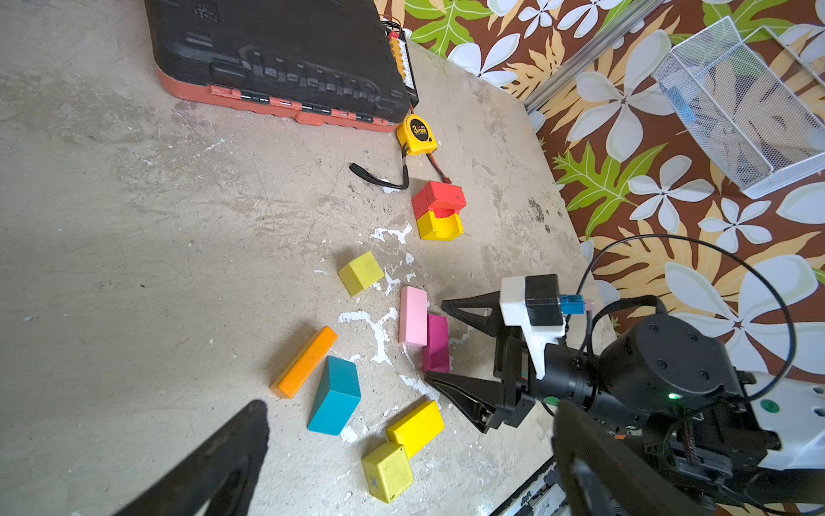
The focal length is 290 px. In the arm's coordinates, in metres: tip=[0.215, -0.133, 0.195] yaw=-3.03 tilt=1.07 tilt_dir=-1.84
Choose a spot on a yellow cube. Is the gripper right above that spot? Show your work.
Yellow cube: at (388, 470)
Spot straight below the gripper: (273, 420)
Error right in the picture ~ 0.093 m
Error up in the picture ~ -0.035 m
Picture right, in the arm's axes = (cos(yaw), sin(yaw)) = (cos(-3.03), sin(-3.03)) = (-0.994, -0.111)
Picture up, in the arm's axes = (-sin(yaw), cos(yaw)) = (0.111, -0.994)
Move = error right * picture right + error up * picture up = 0.093 * (-0.994, -0.111) + (-0.035) * (0.111, -0.994) = (-0.096, 0.024) m
Target = tip + move = (0.215, -0.133) + (-0.096, 0.024) = (0.119, -0.109) m
Distance to move = sqrt((-0.096)**2 + 0.024**2) = 0.099 m
Lined up (within 0.02 m)? 0.099 >= 0.02, so no
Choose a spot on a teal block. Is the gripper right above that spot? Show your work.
Teal block: at (336, 398)
Spot straight below the gripper: (273, 420)
Error right in the picture ~ 0.041 m
Error up in the picture ~ 0.016 m
Picture right, in the arm's axes = (cos(yaw), sin(yaw)) = (cos(-3.03), sin(-3.03)) = (-0.994, -0.111)
Picture up, in the arm's axes = (-sin(yaw), cos(yaw)) = (0.111, -0.994)
Move = error right * picture right + error up * picture up = 0.041 * (-0.994, -0.111) + 0.016 * (0.111, -0.994) = (-0.039, -0.020) m
Target = tip + move = (0.215, -0.133) + (-0.039, -0.020) = (0.176, -0.153) m
Distance to move = sqrt((-0.039)**2 + (-0.020)**2) = 0.044 m
Lined up (within 0.02 m)? 0.044 >= 0.02, so no
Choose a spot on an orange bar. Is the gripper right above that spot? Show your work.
Orange bar: at (307, 359)
Spot straight below the gripper: (273, 420)
Error right in the picture ~ 0.012 m
Error up in the picture ~ 0.041 m
Picture right, in the arm's axes = (cos(yaw), sin(yaw)) = (cos(-3.03), sin(-3.03)) = (-0.994, -0.111)
Picture up, in the arm's axes = (-sin(yaw), cos(yaw)) = (0.111, -0.994)
Move = error right * picture right + error up * picture up = 0.012 * (-0.994, -0.111) + 0.041 * (0.111, -0.994) = (-0.007, -0.042) m
Target = tip + move = (0.215, -0.133) + (-0.007, -0.042) = (0.208, -0.175) m
Distance to move = sqrt((-0.007)**2 + (-0.042)**2) = 0.043 m
Lined up (within 0.02 m)? 0.043 >= 0.02, so no
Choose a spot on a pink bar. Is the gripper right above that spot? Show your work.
Pink bar: at (414, 296)
Spot straight below the gripper: (273, 420)
Error right in the picture ~ 0.126 m
Error up in the picture ~ 0.119 m
Picture right, in the arm's axes = (cos(yaw), sin(yaw)) = (cos(-3.03), sin(-3.03)) = (-0.994, -0.111)
Picture up, in the arm's axes = (-sin(yaw), cos(yaw)) = (0.111, -0.994)
Move = error right * picture right + error up * picture up = 0.126 * (-0.994, -0.111) + 0.119 * (0.111, -0.994) = (-0.112, -0.132) m
Target = tip + move = (0.215, -0.133) + (-0.112, -0.132) = (0.103, -0.265) m
Distance to move = sqrt((-0.112)**2 + (-0.132)**2) = 0.173 m
Lined up (within 0.02 m)? 0.173 >= 0.02, so no
